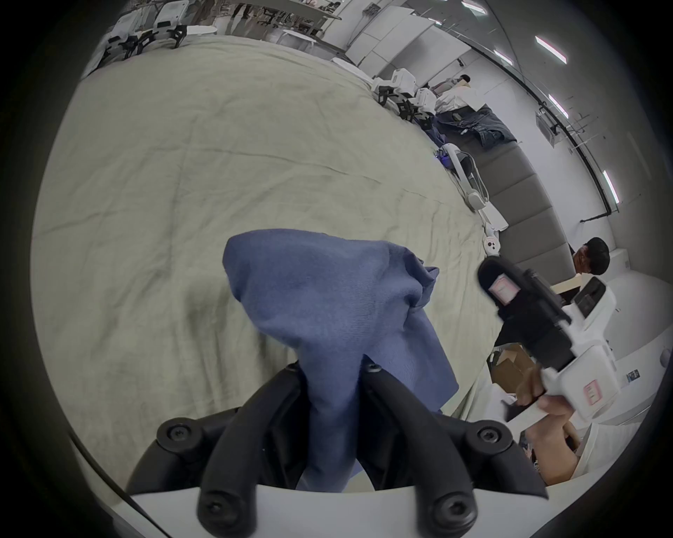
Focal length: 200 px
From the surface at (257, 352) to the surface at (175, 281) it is 0.082 m.
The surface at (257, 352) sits 0.132 m from the camera.
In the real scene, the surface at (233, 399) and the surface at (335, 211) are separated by 0.209 m, point to point.
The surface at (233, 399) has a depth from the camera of 0.109 m.
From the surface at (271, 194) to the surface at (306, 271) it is 0.130 m.
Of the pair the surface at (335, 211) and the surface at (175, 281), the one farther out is the surface at (335, 211).
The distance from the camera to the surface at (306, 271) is 0.093 m.
